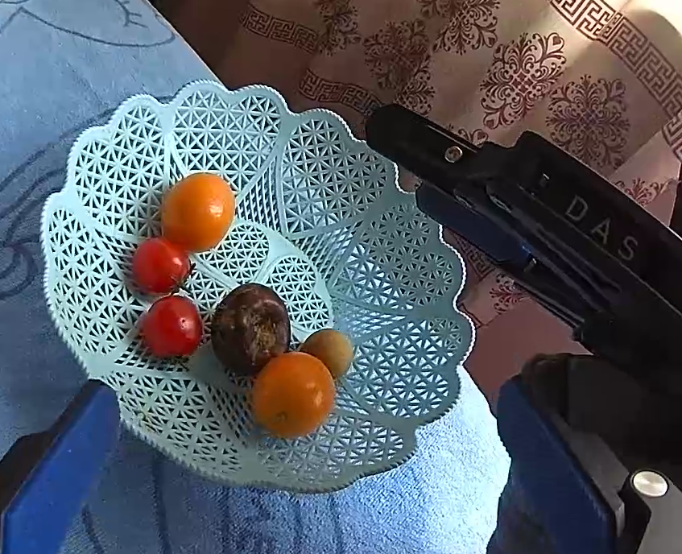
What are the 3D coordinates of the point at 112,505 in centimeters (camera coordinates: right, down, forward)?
(-9.3, 9.7, 17.5)

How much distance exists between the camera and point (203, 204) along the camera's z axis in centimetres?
23.5

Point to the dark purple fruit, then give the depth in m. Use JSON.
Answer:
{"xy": [250, 328], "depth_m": 0.221}

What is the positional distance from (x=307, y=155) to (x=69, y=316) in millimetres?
176

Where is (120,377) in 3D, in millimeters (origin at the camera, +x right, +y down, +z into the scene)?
(-87, 41, 180)

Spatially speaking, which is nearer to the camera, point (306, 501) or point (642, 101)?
point (306, 501)

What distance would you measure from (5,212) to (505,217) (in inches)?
8.99

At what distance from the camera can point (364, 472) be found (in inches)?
7.30

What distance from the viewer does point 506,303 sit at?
0.64 m

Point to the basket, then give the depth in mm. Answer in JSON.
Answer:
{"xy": [378, 324], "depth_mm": 280}

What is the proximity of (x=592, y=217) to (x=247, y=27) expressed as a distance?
89.8 cm

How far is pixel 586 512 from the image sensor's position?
2.92 inches

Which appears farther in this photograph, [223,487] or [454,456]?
[454,456]

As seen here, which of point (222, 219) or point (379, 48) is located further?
point (379, 48)

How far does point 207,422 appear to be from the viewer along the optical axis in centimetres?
20.4

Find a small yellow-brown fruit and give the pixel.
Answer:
[329, 350]

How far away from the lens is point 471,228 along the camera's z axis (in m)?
0.22

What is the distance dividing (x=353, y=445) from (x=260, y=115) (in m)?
0.19

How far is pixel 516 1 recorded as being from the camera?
517mm

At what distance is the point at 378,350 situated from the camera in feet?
0.88
